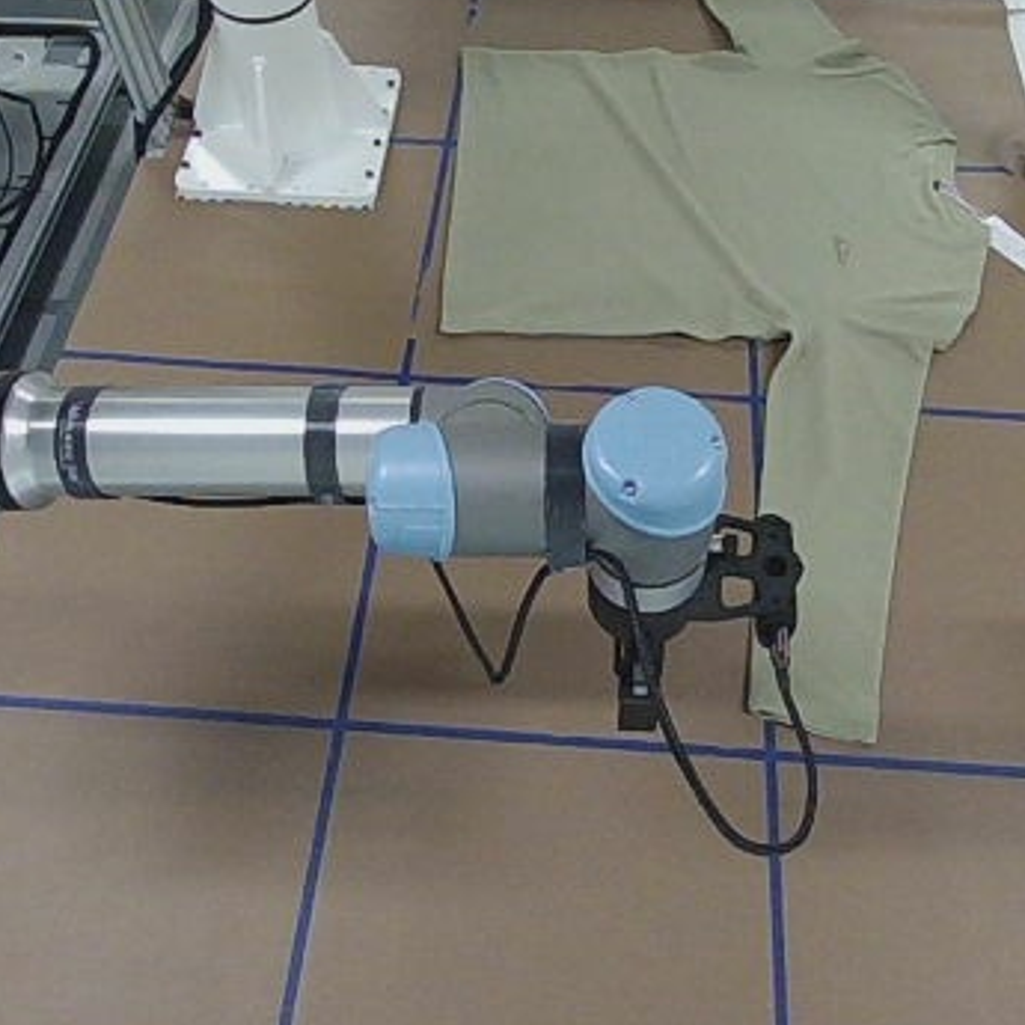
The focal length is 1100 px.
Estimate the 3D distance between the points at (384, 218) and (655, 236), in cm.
34.5
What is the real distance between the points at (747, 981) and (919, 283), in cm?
80.8
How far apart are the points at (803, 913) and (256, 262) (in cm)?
94.1
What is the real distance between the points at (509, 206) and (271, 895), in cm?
84.2
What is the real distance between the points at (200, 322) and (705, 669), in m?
0.709
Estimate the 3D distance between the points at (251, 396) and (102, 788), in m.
0.478
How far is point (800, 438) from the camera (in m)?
1.206
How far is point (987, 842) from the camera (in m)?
0.960
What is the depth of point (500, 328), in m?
1.287
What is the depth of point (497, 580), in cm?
110.5
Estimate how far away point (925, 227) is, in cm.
138.6
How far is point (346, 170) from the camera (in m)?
1.424
